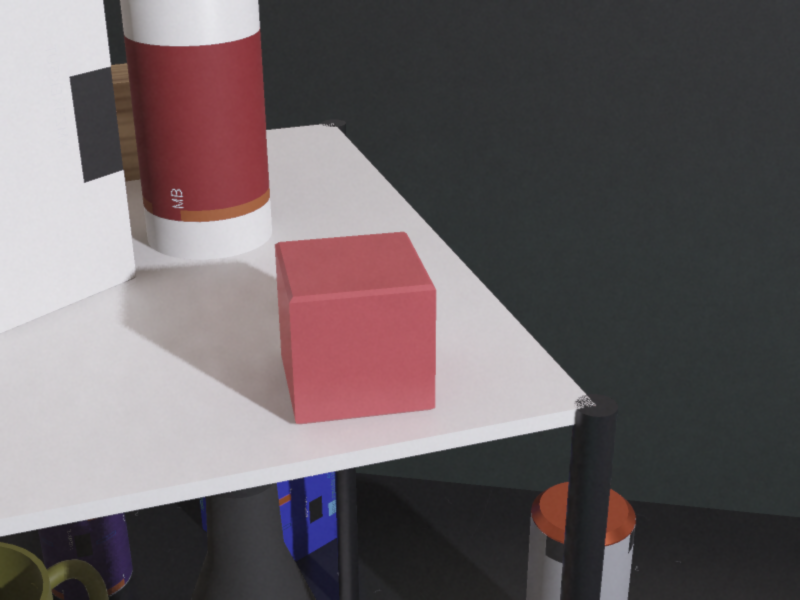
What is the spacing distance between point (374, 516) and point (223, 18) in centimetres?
47.6

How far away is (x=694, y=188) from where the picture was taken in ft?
3.364

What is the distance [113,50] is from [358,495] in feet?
1.689

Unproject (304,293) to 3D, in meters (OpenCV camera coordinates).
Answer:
(-0.026, -0.002, 0.302)

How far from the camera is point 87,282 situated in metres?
0.389

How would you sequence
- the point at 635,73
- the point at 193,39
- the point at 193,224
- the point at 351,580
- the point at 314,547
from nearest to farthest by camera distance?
the point at 193,39 < the point at 193,224 < the point at 351,580 < the point at 314,547 < the point at 635,73

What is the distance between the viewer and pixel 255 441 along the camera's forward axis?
0.311 metres

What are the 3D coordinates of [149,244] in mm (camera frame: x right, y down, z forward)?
(-96, -21, 433)

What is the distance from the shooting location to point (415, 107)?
1.039 metres

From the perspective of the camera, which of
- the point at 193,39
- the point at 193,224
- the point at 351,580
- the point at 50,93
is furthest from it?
the point at 351,580

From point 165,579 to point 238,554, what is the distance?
0.299 m

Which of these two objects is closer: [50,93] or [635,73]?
[50,93]

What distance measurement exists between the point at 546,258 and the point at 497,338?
0.728 metres

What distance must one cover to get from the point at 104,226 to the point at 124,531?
0.373 m

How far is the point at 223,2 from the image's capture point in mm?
383

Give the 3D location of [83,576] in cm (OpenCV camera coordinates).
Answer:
(-16.8, 14.7, 60.1)

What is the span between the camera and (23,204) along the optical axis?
1.181 feet

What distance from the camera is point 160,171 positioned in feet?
1.339

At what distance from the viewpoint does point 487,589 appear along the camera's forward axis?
0.721m

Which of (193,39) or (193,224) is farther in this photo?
(193,224)

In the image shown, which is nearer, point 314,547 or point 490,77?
point 314,547

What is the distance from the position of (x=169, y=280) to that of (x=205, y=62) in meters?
0.078

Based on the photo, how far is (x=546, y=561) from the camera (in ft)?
1.874
